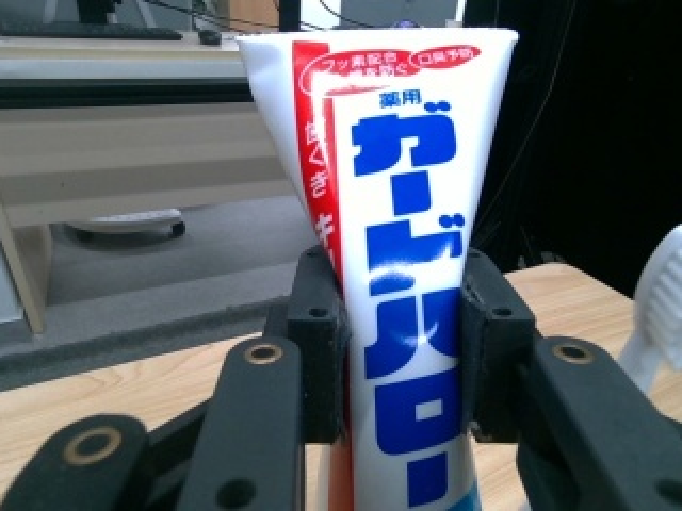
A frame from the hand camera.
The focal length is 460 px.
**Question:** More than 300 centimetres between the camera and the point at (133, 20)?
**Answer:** nope

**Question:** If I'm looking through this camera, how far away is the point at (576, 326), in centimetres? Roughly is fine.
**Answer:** 45

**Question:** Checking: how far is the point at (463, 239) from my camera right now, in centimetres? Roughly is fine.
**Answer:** 9

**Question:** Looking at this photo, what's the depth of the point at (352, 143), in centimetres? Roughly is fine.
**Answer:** 8

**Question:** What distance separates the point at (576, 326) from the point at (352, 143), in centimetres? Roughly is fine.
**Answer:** 44

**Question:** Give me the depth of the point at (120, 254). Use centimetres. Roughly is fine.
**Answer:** 158

